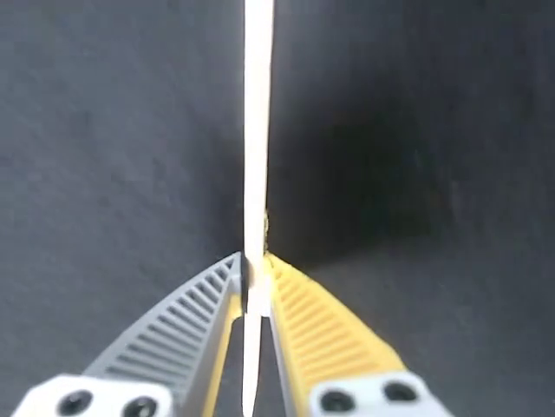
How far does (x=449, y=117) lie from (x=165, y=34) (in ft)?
0.312

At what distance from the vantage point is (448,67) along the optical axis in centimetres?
12.5

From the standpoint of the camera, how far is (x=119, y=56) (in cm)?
11.6

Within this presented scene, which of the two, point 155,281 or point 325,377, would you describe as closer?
point 325,377

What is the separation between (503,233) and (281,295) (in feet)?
0.344

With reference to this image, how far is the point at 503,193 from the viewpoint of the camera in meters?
0.150

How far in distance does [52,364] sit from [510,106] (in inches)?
8.38

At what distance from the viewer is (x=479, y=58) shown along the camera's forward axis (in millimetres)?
124

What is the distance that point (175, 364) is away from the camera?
0.282ft

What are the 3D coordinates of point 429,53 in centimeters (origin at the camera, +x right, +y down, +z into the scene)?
(5.0, -4.6, 12.2)

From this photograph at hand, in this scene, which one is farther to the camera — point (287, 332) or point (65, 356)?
point (65, 356)

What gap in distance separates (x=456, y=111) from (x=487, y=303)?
0.095 meters

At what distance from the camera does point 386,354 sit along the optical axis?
88mm

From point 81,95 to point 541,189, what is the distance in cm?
16.6

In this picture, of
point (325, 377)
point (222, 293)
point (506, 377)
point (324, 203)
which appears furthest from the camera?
point (506, 377)

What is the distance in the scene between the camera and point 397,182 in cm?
14.4

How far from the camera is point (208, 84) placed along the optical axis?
0.123 m

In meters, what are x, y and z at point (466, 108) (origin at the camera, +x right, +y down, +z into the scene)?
(0.066, -0.032, 0.132)

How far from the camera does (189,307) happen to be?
103 millimetres

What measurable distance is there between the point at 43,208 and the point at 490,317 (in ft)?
0.630

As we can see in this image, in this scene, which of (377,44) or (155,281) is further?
(155,281)

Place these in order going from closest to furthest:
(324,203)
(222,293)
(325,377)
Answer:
(325,377)
(222,293)
(324,203)

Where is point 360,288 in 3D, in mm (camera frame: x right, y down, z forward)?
(40, 36, 169)
